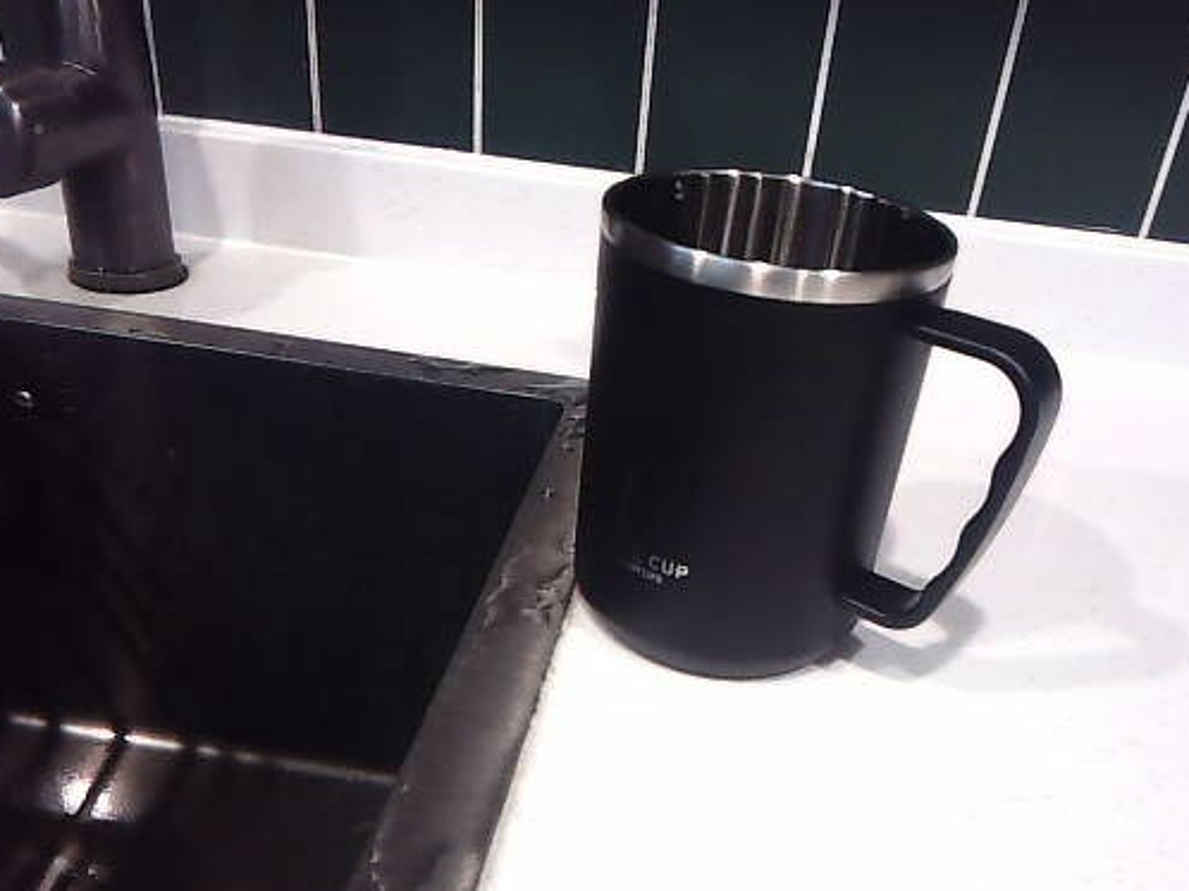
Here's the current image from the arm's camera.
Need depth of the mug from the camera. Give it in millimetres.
243

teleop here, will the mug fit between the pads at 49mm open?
Nope.

